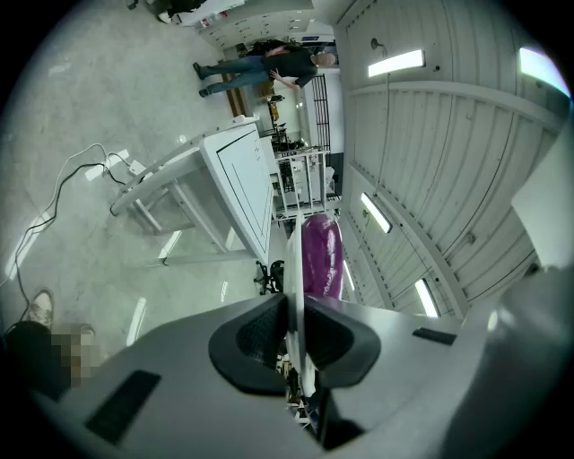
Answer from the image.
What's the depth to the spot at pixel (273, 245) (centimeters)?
about 378.1cm
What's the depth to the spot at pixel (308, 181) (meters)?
about 3.597m
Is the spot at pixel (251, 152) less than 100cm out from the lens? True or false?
true
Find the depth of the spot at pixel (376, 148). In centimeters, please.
about 232.9cm
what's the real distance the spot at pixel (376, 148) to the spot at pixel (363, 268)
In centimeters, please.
about 351.0cm
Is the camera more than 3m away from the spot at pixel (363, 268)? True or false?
true
